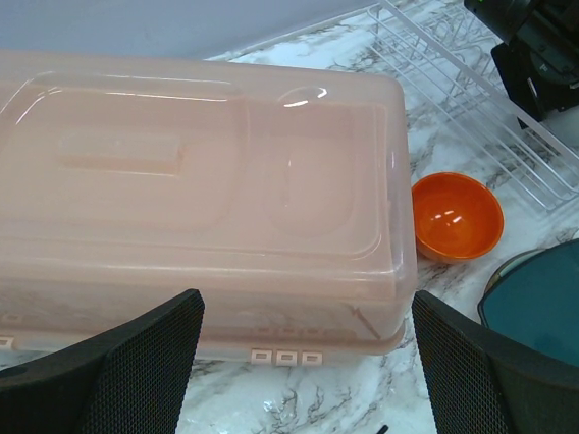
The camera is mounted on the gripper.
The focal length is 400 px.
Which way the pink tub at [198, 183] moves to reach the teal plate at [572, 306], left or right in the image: right.
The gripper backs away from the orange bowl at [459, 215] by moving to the left.
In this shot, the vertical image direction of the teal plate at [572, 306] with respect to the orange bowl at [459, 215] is down.
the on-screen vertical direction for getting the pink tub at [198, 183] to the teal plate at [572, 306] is down
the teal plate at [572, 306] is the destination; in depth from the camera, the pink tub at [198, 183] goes farther
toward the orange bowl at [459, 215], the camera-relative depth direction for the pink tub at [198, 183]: farther
